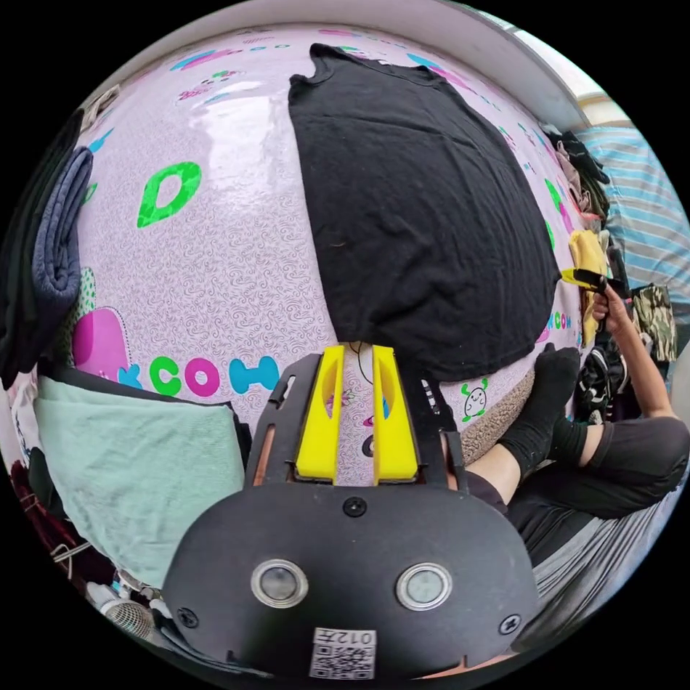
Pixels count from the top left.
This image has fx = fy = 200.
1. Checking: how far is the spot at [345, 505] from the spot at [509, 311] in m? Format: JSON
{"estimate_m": 0.372}
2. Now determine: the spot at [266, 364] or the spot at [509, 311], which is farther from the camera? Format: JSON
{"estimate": "spot at [509, 311]"}
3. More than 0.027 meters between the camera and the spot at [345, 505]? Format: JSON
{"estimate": true}
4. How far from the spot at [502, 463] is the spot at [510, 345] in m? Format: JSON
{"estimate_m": 0.198}
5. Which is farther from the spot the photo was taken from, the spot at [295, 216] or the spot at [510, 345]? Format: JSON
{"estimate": "spot at [510, 345]"}
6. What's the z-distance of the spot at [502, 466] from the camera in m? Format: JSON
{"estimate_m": 0.227}
